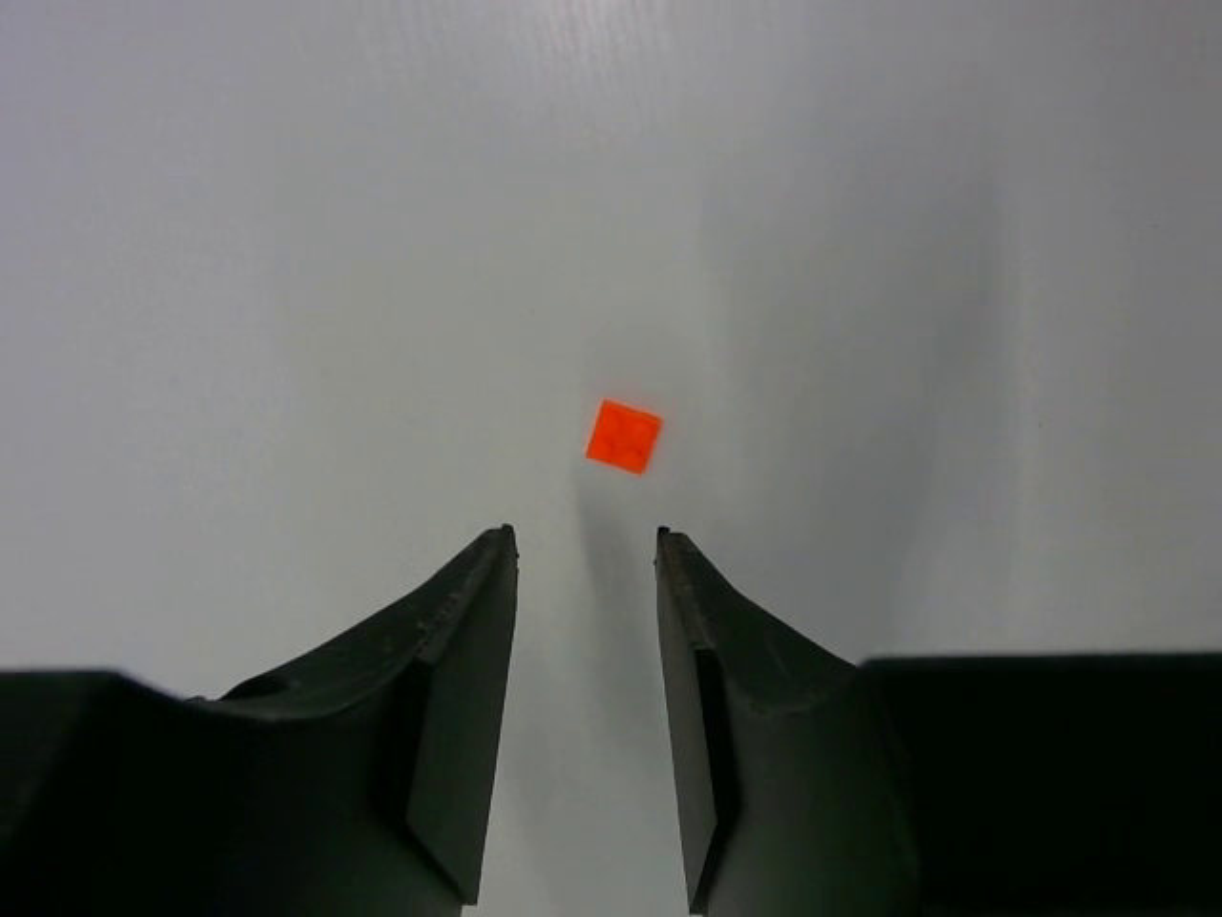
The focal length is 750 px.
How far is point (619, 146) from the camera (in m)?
0.166
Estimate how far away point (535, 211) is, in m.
0.174
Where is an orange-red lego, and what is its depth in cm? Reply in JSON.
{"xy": [625, 430], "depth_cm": 19.5}
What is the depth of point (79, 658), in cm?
25.4
